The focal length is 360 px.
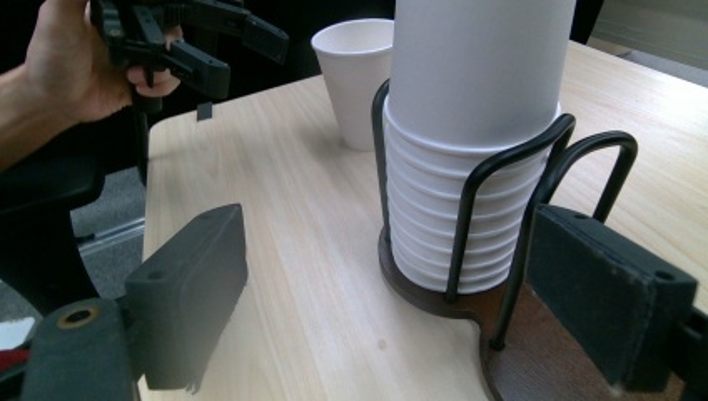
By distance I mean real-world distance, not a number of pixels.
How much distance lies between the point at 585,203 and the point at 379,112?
0.201 meters

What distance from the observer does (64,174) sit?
39.1cm

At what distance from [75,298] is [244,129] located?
32.1cm

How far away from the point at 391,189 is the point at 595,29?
5.491 ft

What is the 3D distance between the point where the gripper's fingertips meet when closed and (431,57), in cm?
7.7

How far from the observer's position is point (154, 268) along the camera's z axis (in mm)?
67

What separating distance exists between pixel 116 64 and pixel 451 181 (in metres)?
0.212

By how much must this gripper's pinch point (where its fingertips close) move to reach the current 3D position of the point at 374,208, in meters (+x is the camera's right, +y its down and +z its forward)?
(0.010, 0.000, 0.206)

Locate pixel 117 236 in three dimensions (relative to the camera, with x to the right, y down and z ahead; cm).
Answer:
(-80.6, 12.5, 123.4)

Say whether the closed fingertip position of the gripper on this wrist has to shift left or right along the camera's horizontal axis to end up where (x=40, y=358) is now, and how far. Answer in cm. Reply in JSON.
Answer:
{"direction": "left", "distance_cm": 5.3}

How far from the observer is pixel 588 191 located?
0.304 metres

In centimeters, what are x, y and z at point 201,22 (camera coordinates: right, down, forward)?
(-11.9, -13.9, 28.3)

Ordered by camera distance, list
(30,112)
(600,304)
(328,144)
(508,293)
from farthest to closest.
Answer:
(328,144)
(30,112)
(508,293)
(600,304)

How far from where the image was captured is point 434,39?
5.61 inches

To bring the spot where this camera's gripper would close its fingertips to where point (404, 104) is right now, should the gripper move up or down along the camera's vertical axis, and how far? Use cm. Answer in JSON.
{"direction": "up", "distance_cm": 5.2}

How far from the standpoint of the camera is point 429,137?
167 millimetres

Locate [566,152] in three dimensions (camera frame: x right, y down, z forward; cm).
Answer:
(8.5, -1.9, 14.3)

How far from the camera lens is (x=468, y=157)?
163 millimetres

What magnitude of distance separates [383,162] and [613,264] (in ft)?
0.563

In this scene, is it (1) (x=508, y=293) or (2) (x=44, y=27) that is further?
(2) (x=44, y=27)

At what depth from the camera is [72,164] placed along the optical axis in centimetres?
40.2

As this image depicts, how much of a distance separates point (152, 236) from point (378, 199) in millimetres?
206

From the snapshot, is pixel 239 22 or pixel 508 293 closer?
pixel 508 293

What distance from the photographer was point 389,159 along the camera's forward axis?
8.10 inches

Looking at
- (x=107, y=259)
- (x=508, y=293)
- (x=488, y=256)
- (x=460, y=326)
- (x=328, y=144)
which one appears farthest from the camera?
(x=107, y=259)

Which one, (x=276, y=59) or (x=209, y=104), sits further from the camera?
(x=209, y=104)

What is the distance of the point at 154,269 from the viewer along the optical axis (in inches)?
2.62
